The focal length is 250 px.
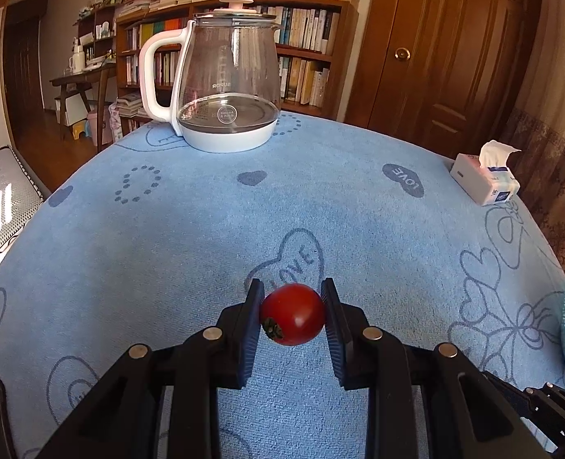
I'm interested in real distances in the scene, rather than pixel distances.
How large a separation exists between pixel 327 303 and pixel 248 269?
102 millimetres

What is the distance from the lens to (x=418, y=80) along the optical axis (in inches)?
36.37

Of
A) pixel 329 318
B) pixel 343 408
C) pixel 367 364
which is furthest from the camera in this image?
pixel 343 408

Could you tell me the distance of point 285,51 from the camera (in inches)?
36.05

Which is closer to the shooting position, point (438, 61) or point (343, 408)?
point (343, 408)

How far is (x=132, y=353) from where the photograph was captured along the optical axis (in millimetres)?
66

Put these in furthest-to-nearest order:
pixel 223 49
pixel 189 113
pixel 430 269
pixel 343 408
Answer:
pixel 189 113 > pixel 223 49 > pixel 430 269 > pixel 343 408

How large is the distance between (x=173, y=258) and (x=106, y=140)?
226.6 centimetres

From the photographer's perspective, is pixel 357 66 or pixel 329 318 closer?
pixel 329 318

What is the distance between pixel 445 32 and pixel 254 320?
1356 mm

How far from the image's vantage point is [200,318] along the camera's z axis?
0.16 meters

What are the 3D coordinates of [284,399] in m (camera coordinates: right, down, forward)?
(0.000, 0.106, 0.131)

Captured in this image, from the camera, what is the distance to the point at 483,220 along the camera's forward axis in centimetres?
28.5

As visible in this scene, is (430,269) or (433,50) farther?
(433,50)

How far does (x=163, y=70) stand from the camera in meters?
1.25

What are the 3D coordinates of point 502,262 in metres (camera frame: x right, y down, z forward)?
(0.280, 0.045, 0.229)

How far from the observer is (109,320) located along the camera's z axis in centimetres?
14.5

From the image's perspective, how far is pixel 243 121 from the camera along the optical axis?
0.969ft

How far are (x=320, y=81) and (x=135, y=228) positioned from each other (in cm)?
105.1

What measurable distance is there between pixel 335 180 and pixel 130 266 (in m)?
0.24

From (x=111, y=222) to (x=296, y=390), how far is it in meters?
0.21

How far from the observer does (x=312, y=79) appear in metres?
0.98

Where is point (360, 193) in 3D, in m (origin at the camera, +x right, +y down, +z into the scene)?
(0.093, -0.043, 0.287)
